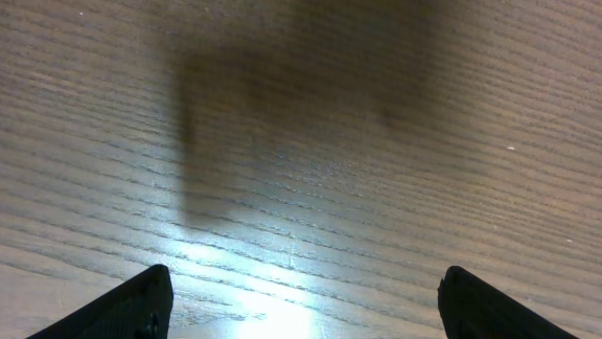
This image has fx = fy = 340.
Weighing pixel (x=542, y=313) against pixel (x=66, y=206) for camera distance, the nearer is pixel (x=66, y=206).
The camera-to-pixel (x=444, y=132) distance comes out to 15 cm.
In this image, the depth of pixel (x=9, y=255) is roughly 14 cm.
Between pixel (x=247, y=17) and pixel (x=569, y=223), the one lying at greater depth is pixel (x=569, y=223).
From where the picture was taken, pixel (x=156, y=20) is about 12 cm away.
